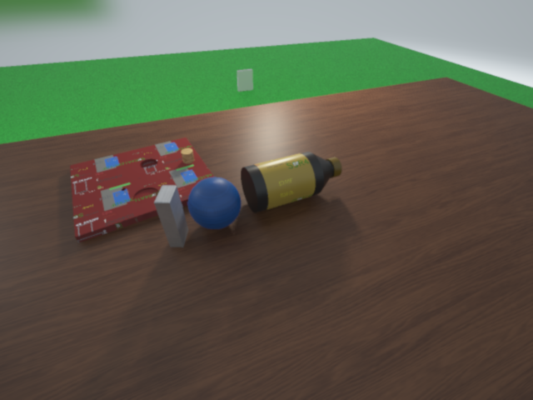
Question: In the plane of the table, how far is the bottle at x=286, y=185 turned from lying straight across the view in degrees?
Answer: 24

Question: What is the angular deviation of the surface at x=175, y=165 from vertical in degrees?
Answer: 90

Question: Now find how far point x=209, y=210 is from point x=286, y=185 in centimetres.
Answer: 10.6

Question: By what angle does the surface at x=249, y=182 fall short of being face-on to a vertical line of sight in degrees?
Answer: 88

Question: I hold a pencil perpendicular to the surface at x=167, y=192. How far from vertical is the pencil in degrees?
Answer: 1

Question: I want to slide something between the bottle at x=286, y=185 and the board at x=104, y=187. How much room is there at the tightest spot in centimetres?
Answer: 3.2

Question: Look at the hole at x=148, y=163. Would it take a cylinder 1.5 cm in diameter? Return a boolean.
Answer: true

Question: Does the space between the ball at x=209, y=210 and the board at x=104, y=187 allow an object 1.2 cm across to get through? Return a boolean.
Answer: true

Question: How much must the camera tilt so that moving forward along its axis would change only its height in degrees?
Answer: 48

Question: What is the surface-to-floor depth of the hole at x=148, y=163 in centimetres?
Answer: 0.8

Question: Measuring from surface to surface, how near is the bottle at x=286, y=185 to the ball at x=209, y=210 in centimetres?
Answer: 1.7

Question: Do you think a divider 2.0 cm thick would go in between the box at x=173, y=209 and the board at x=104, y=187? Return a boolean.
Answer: true

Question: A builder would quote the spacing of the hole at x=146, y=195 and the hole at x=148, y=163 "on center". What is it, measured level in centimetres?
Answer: 8.3

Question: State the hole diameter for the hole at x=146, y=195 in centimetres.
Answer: 3.6

